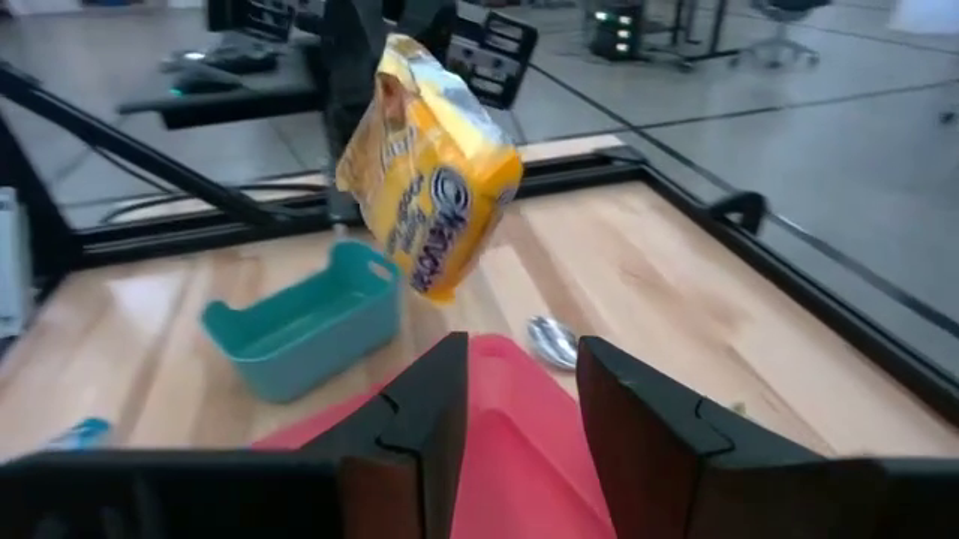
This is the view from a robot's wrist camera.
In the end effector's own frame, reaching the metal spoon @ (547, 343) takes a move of 0.045m right, 0.142m down and 0.262m forward.
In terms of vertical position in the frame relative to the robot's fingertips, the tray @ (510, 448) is further down.
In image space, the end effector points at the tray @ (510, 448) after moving down.
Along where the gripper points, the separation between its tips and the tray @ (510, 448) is 0.185m.
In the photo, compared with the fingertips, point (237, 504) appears lower.
